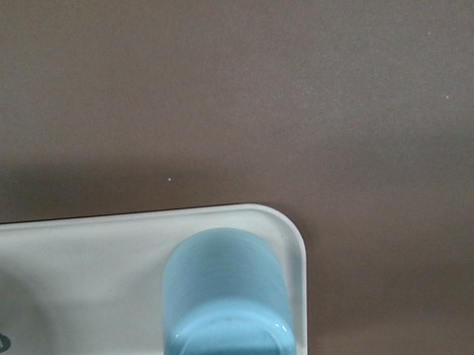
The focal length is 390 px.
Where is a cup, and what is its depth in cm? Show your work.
Location: (229, 333)
Edges: (164, 323), (291, 319)
Apparent span = sqrt((291 - 164)^2 + (323 - 319)^2) = 127 px
True span ≈ 5.5 cm
Distance = focal length * true span / apparent span = 390 * 5.5 / 127 = 16.9 cm
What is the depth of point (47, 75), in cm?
20.6
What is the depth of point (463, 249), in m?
0.242
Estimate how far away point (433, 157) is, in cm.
22.6
